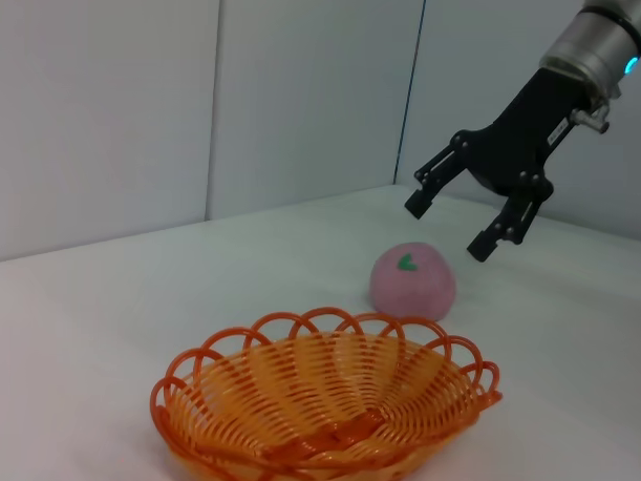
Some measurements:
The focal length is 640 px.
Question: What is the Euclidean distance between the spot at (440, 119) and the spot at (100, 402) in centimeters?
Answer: 67.3 centimeters

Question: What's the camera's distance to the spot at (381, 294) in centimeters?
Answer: 46.3 centimeters

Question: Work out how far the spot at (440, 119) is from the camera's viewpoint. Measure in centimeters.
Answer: 88.3 centimeters

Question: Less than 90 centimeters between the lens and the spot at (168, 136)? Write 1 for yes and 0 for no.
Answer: 1

